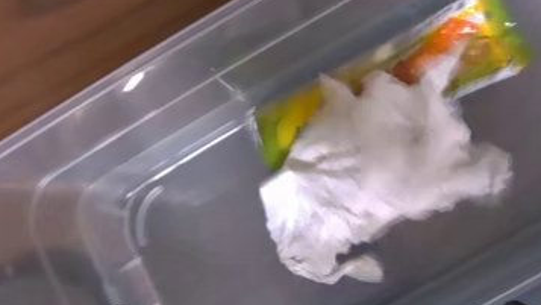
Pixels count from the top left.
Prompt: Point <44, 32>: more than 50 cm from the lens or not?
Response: no

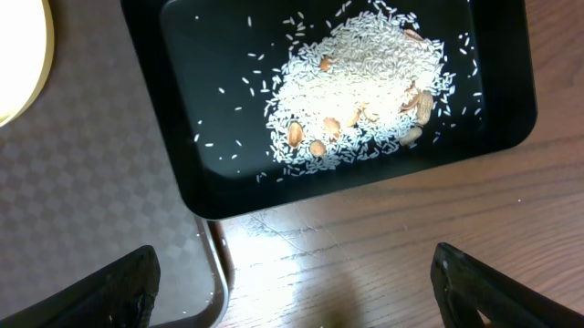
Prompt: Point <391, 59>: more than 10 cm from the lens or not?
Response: yes

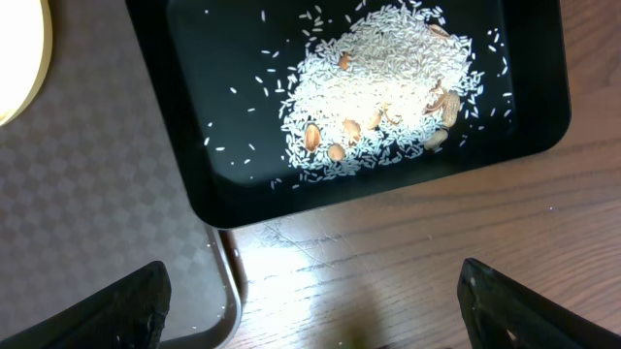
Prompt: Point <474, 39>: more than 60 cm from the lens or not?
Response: no

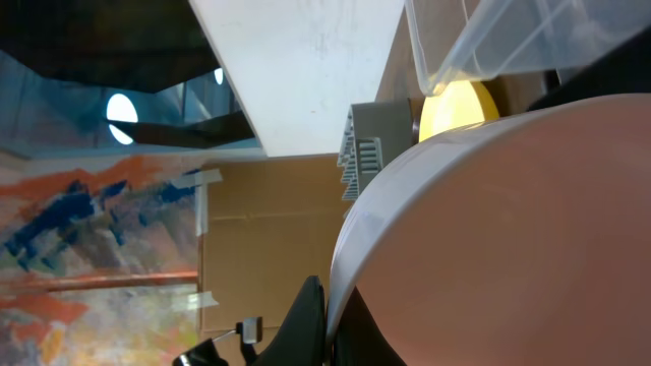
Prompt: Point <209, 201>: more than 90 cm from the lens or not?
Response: yes

